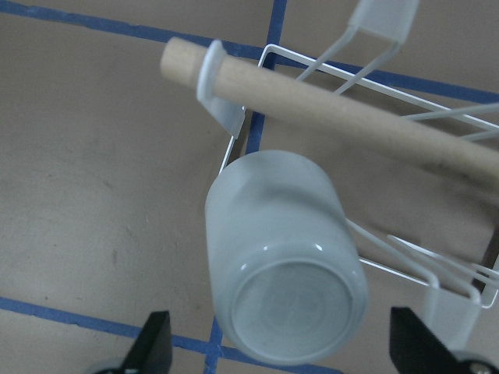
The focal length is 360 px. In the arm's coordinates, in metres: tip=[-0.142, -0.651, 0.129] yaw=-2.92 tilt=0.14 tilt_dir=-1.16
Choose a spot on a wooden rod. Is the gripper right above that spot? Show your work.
Wooden rod: pixel (295, 101)
Spot straight below the gripper: (277, 317)
Error right in the image ≈ 0.005 m
Error up in the image ≈ 0.082 m
Image right, in the arm's axes = (cos(yaw), sin(yaw)) = (cos(-2.92), sin(-2.92)) = (-0.976, -0.220)
Image up, in the arm's axes = (-sin(yaw), cos(yaw)) = (0.220, -0.976)
Move = error right * image right + error up * image up = 0.005 * (-0.976, -0.220) + 0.082 * (0.220, -0.976) = (0.013, -0.081) m
Target = tip + move = (-0.142, -0.651) + (0.013, -0.081) = (-0.129, -0.732) m
Length of the move = sqrt(0.013^2 + (-0.081)^2) = 0.082 m
Lined up (within 0.02 m)? 0.082 >= 0.02, so no
